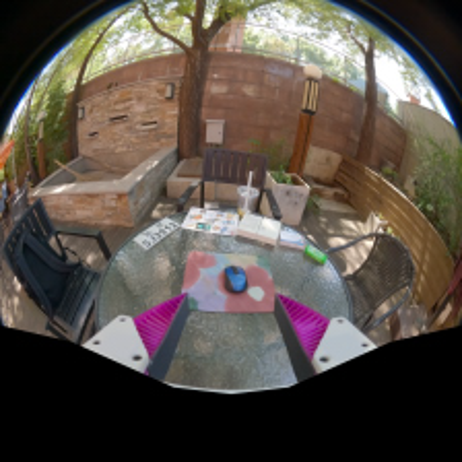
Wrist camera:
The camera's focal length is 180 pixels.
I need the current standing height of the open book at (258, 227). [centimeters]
About 2.5 cm
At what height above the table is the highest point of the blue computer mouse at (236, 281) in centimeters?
About 3.4 cm
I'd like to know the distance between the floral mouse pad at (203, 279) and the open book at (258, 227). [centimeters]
About 29.1 cm
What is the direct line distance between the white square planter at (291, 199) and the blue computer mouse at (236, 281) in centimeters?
About 159.8 cm
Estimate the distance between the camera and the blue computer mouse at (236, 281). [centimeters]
About 45.6 cm
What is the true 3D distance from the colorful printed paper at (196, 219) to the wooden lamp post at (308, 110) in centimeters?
About 205.7 cm
